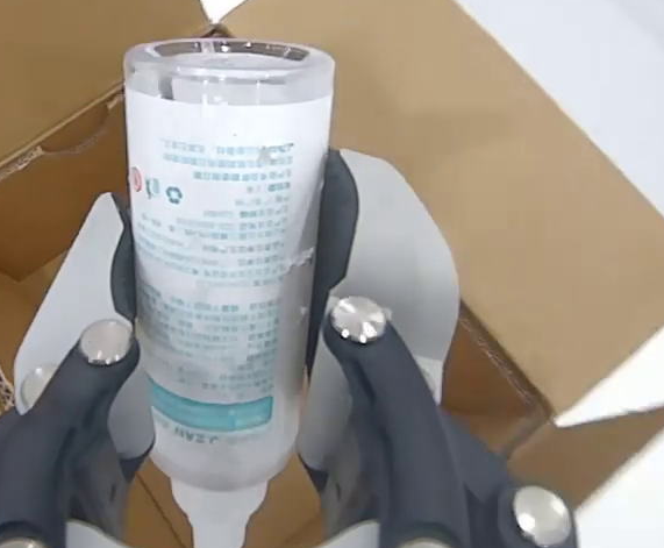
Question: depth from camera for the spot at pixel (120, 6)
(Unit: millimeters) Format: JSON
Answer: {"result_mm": 286}

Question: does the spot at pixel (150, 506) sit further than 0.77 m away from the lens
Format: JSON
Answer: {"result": false}

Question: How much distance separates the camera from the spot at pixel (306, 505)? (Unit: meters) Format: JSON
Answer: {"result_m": 0.439}

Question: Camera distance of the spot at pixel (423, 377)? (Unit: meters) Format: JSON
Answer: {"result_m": 0.085}

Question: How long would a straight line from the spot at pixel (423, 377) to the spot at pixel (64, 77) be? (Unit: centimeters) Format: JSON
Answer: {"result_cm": 28.9}

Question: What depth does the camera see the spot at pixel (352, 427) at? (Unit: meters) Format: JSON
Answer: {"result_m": 0.088}

